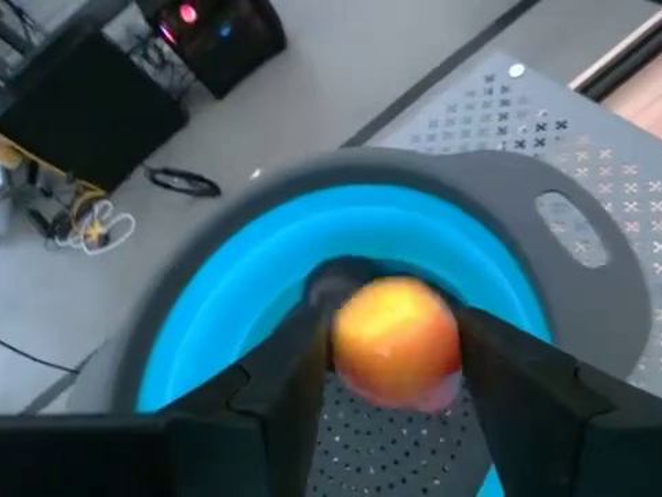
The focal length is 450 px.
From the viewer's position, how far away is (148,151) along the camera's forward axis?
235.4 centimetres

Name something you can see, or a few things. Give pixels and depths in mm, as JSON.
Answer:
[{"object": "blue bowl", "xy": [208, 311], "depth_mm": 224}, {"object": "small orange fruit", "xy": [392, 338], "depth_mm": 98}]

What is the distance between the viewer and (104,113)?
2.127 m

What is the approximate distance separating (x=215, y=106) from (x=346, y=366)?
237.4cm

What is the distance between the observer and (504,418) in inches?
3.14

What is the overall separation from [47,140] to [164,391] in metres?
2.214

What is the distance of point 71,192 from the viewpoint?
2454 millimetres

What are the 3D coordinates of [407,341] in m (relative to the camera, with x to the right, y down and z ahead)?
(0.017, 0.021, 0.098)

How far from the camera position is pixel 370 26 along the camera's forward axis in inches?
79.99

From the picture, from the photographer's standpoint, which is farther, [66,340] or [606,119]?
[66,340]

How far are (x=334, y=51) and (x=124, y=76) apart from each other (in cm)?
97.7

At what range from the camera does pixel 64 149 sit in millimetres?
2076

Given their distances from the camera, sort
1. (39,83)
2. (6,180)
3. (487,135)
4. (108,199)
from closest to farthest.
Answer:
(487,135), (39,83), (108,199), (6,180)

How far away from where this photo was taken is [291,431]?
0.072m

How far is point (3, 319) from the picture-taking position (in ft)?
7.344

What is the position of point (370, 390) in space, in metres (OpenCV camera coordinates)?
(0.009, 0.032, 0.101)

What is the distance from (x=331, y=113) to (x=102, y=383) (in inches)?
70.31

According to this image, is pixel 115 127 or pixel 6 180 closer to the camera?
pixel 115 127
